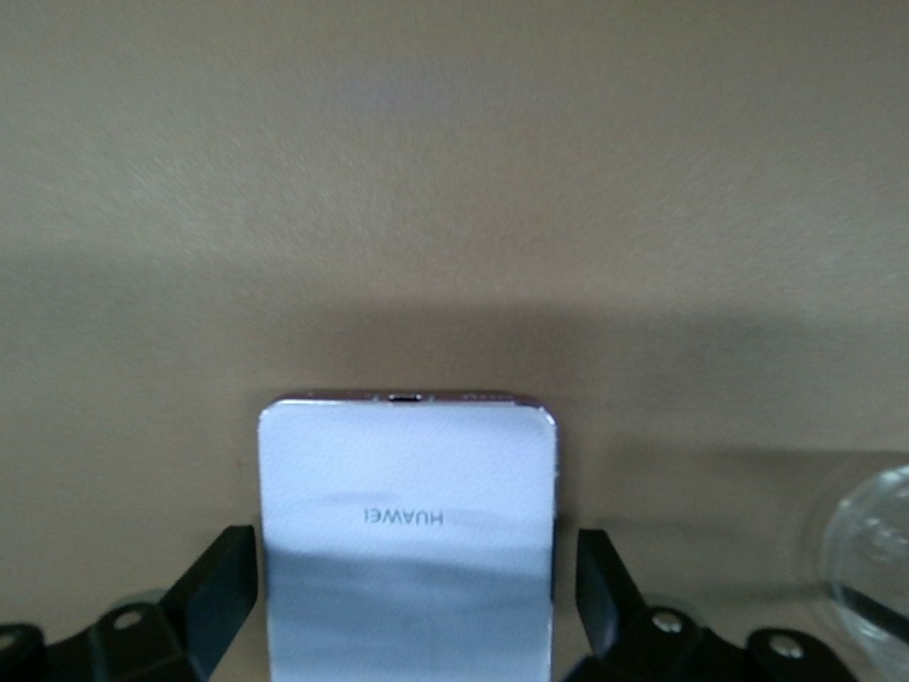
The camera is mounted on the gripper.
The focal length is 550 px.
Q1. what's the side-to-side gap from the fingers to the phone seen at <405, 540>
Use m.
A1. Left: 0.003 m

